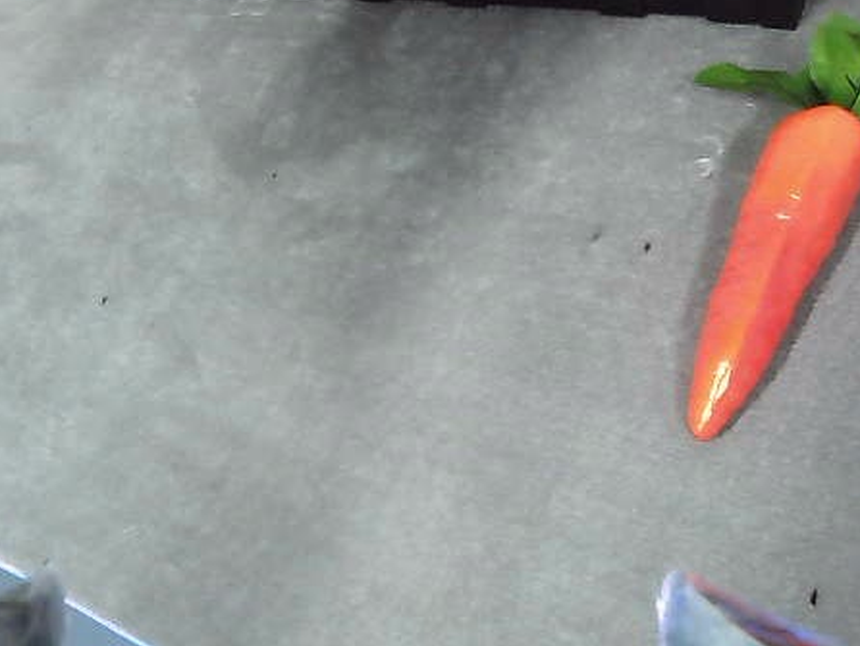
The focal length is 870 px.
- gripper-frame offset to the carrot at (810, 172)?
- Right by 16.9 cm; up by 4.3 cm; forward by 23.2 cm
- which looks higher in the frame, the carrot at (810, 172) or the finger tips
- The carrot at (810, 172)
